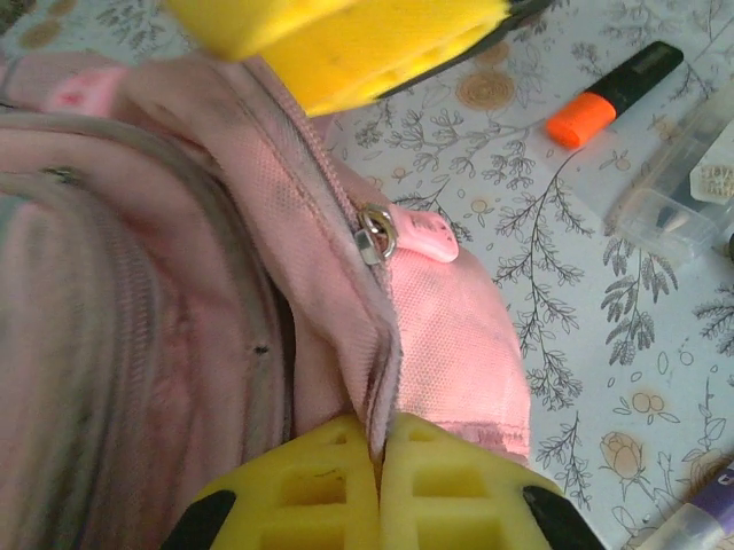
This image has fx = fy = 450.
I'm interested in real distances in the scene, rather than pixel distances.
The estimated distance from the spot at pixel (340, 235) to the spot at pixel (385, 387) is 2.9 centimeters.
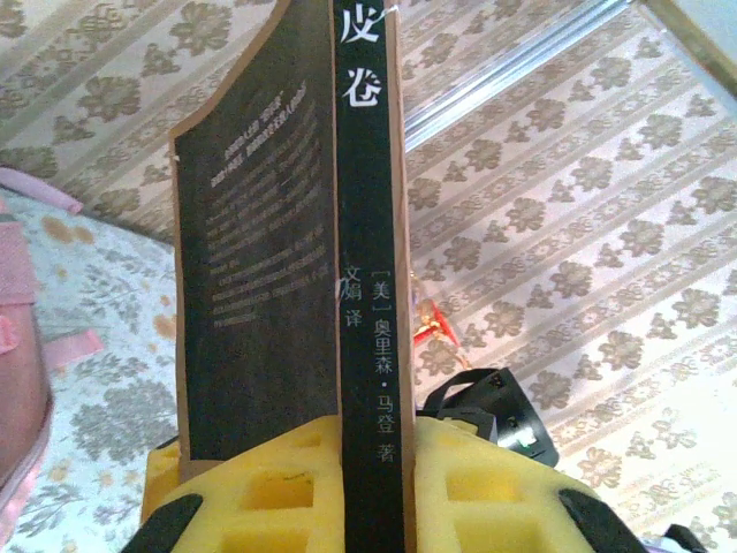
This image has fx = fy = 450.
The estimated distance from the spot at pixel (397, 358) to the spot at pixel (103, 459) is 47.9 centimeters.
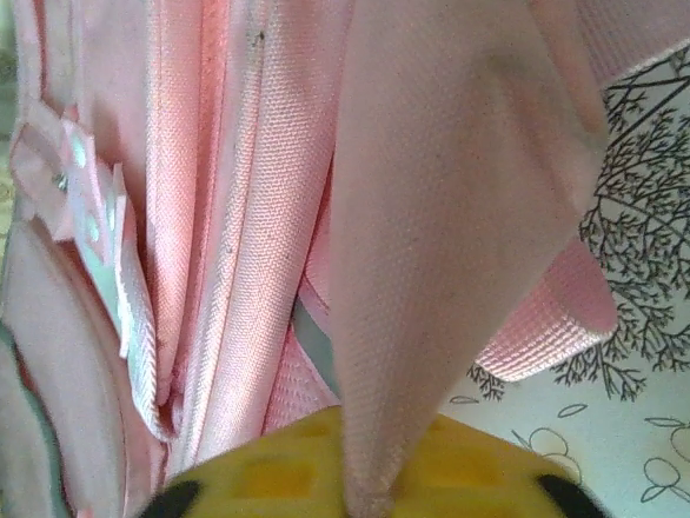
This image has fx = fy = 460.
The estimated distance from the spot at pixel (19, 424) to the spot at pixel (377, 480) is 30.2 centimeters.
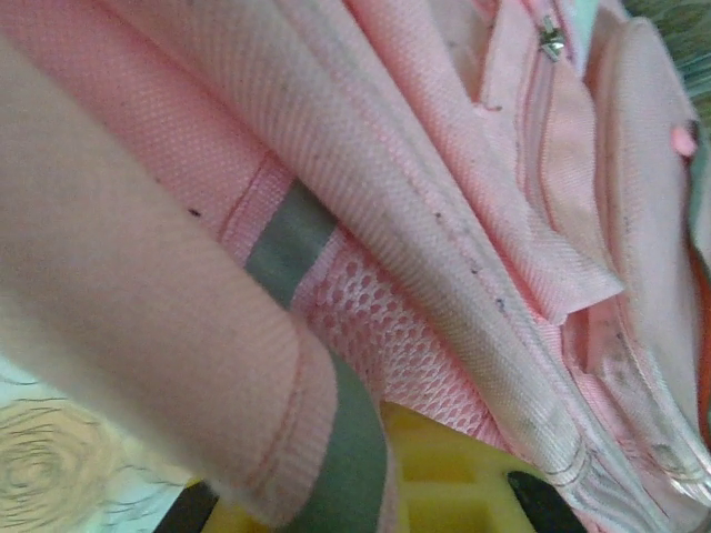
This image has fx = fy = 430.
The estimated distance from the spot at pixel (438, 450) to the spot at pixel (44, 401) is 11.3 centimeters.
